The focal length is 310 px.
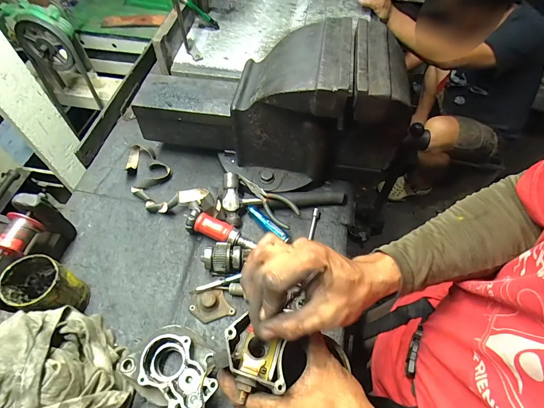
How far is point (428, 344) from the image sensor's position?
0.37m

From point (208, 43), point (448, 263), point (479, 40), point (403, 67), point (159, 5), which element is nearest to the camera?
point (448, 263)

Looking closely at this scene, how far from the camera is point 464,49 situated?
50.38 inches

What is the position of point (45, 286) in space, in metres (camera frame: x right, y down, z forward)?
(-0.375, 0.136, 0.513)

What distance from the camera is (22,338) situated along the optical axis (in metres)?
0.37

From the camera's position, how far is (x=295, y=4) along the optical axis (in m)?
1.07

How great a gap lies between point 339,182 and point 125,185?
473 mm

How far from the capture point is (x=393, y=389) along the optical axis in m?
0.44

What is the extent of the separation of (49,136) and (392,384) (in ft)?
2.82

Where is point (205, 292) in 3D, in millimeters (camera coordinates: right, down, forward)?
(-114, 153, 534)

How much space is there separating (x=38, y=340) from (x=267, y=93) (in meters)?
0.46

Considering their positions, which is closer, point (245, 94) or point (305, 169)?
point (245, 94)

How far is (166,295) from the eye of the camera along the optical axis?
1.787ft

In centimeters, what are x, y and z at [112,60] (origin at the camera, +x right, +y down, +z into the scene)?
(-61.6, -55.5, 119.4)

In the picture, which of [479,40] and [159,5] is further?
[479,40]

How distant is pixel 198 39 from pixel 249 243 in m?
0.72

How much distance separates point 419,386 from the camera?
0.36 meters

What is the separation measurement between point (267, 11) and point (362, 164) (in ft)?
2.40

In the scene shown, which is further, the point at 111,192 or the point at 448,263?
the point at 111,192

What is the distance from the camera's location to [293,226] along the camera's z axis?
62.1cm

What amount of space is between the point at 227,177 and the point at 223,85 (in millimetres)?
189

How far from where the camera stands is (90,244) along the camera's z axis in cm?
59.9

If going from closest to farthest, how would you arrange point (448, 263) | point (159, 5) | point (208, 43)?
point (448, 263) < point (208, 43) < point (159, 5)
